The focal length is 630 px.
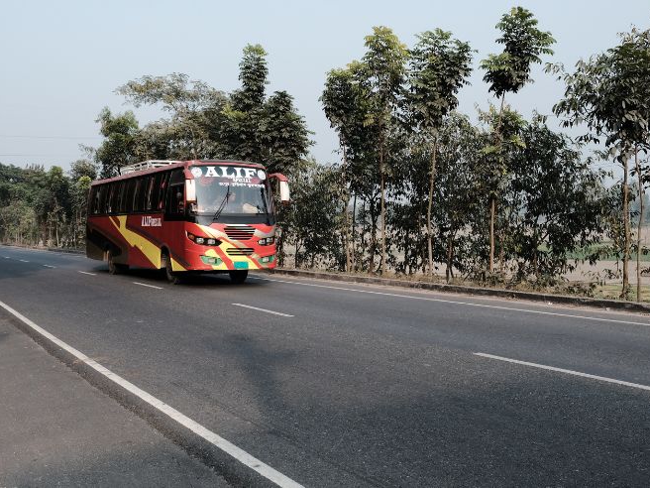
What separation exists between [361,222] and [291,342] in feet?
46.2

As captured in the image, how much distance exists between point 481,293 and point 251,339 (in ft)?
26.7

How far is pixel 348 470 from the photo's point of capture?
4199 millimetres

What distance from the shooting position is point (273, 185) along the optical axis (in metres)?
18.4

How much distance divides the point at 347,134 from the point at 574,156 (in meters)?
7.64

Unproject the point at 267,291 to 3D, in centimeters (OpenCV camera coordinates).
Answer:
(-145, 117, 1568)

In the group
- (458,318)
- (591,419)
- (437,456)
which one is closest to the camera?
(437,456)

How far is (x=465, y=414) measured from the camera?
17.8 feet

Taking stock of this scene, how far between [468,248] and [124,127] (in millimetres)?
30362

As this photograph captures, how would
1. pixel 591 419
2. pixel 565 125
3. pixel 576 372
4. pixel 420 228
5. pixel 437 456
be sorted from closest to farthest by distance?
pixel 437 456
pixel 591 419
pixel 576 372
pixel 565 125
pixel 420 228

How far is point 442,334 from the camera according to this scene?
9.30 meters

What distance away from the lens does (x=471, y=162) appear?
719 inches

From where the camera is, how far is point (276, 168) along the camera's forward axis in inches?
949

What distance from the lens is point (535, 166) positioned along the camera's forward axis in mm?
16873

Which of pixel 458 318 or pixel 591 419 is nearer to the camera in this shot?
pixel 591 419

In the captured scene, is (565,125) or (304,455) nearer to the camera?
(304,455)

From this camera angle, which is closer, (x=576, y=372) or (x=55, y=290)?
(x=576, y=372)

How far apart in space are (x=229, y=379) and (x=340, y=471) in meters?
2.76

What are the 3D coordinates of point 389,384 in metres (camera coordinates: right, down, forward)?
(0.65, 1.42, 6.42)

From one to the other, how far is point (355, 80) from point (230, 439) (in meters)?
16.3

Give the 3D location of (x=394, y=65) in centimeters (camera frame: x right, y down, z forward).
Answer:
(208, -532, 1898)

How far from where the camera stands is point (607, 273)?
48.5 feet

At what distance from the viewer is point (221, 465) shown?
14.3 ft
